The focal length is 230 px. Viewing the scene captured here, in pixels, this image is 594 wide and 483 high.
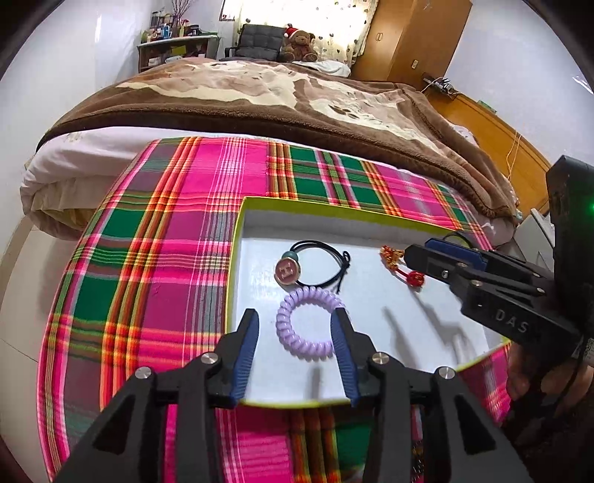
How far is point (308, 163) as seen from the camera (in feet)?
0.944

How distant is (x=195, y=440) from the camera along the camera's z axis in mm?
41

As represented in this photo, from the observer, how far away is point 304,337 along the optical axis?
0.498 ft

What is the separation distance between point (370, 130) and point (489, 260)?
1.962ft

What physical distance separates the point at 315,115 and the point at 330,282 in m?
0.548

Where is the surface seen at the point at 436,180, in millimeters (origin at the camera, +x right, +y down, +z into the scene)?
(367, -195, 480)

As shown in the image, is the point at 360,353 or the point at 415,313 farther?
the point at 415,313

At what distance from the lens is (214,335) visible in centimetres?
14.0

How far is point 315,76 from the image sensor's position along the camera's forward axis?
118.7cm

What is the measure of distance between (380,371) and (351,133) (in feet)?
1.598

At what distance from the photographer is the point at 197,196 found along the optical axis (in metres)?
0.210

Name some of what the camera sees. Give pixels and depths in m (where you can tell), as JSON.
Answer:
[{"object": "brown blanket", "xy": [278, 100], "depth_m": 0.592}, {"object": "teddy bear", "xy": [300, 45]}, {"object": "lilac spiral hair tie", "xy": [307, 327]}, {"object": "wooden wardrobe", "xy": [412, 33]}, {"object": "round charm", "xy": [287, 271], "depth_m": 0.170}]

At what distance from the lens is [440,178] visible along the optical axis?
47.9 centimetres

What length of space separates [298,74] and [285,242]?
1.256 meters

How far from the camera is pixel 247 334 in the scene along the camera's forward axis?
0.321 ft

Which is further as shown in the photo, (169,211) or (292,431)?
(169,211)

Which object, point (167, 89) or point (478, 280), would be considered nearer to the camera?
point (478, 280)

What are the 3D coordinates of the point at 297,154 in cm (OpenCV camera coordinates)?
(0.6, -14.0, 29.6)
